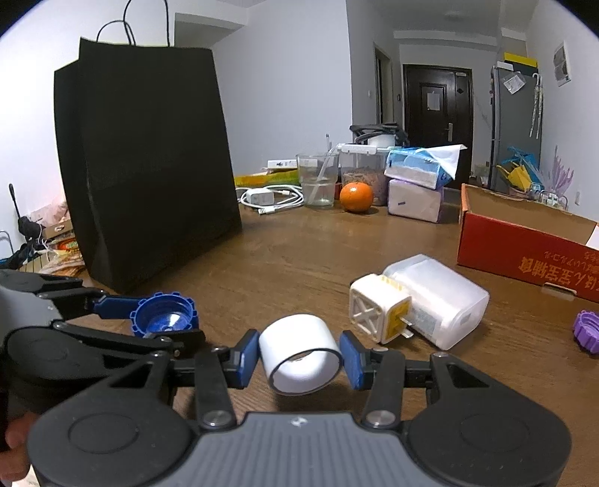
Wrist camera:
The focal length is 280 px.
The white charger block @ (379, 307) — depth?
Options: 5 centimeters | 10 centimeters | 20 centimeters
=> 20 centimeters
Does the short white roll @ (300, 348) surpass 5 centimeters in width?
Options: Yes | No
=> No
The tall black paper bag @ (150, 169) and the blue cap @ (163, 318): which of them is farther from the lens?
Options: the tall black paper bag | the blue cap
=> the tall black paper bag
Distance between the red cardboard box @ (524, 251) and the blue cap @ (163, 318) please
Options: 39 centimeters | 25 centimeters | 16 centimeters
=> 39 centimeters
